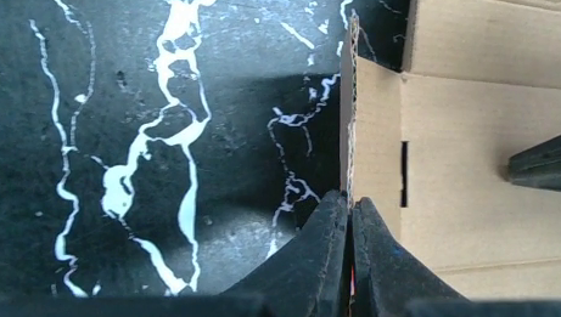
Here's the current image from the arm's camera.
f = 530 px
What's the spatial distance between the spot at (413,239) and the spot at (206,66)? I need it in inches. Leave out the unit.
4.6
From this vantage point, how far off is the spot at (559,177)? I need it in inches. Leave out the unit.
8.7
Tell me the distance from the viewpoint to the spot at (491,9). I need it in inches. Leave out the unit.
9.2
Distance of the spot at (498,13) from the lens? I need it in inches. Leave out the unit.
9.3
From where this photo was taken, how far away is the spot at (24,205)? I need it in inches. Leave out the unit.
8.3
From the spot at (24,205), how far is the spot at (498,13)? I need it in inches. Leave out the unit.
8.5
